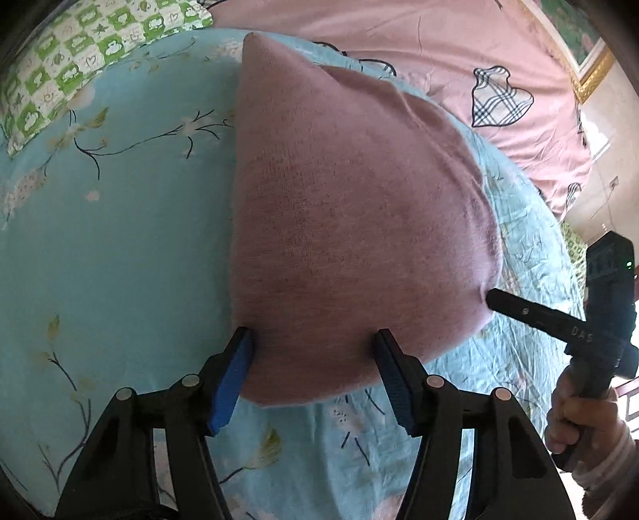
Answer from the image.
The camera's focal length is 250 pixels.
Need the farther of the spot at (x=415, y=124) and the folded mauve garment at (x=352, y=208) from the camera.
the spot at (x=415, y=124)
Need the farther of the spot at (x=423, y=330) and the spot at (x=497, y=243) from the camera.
the spot at (x=497, y=243)
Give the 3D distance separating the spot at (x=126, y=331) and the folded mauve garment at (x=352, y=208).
~13.9 cm
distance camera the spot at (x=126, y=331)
~10.3 cm
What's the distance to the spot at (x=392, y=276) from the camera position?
~12.3 cm
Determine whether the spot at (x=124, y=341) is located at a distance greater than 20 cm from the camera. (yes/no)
no
